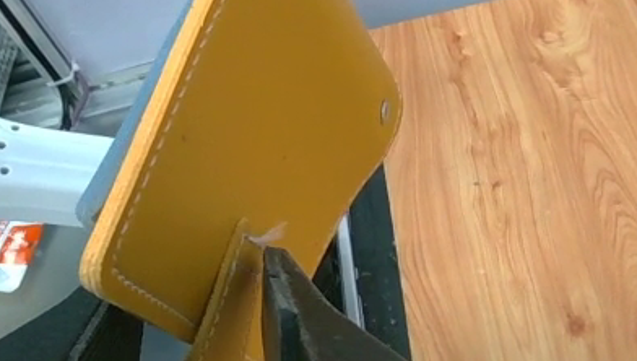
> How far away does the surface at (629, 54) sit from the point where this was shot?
about 63.6 cm
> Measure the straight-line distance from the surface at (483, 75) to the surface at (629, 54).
about 12.1 cm
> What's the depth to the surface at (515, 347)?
about 51.3 cm
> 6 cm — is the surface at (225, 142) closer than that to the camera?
no
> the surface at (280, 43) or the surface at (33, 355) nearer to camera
the surface at (33, 355)
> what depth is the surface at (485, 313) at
about 53.2 cm
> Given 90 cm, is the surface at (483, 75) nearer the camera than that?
yes
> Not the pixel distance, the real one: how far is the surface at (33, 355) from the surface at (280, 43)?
about 7.1 cm
